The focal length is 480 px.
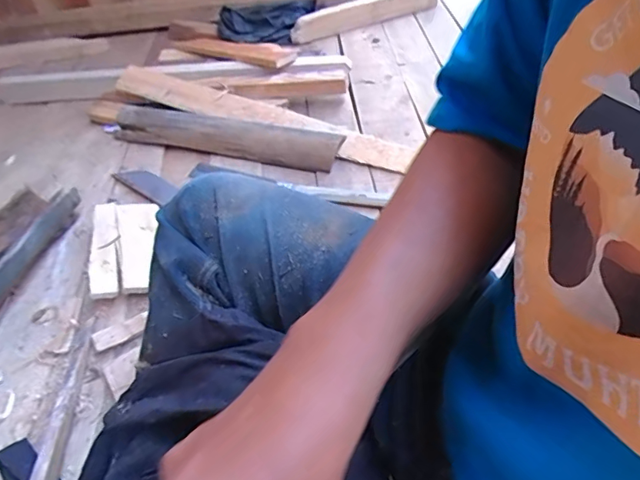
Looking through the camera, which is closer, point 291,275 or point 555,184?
point 555,184

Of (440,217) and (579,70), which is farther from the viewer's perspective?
(440,217)

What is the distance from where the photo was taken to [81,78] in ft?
3.420

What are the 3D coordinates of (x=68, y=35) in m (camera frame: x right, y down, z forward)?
(-0.675, -0.547, 1.271)

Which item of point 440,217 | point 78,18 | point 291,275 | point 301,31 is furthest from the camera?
point 78,18

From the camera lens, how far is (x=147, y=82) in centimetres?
97.6

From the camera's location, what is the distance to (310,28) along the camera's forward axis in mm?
1164

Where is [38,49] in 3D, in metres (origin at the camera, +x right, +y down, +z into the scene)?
(-0.732, -0.496, 1.234)

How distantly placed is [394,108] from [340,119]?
108 millimetres

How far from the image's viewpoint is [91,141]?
3.050ft

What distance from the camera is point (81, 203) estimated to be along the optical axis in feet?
2.412

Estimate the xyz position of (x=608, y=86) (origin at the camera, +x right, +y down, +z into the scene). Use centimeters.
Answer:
(11.4, -6.1, 19.1)

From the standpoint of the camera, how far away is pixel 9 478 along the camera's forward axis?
0.459 meters

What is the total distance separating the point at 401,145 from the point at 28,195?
0.595 meters

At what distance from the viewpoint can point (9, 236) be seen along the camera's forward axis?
687 millimetres

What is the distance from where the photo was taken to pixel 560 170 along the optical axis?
212mm

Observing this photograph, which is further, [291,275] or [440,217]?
[291,275]

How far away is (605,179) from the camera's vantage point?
19.0 cm

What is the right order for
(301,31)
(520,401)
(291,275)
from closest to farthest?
(520,401)
(291,275)
(301,31)

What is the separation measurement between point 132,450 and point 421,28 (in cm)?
113.0

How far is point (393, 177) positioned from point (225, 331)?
0.477 m

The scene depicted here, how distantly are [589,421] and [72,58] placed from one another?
1410 mm

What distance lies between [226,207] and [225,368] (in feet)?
0.475
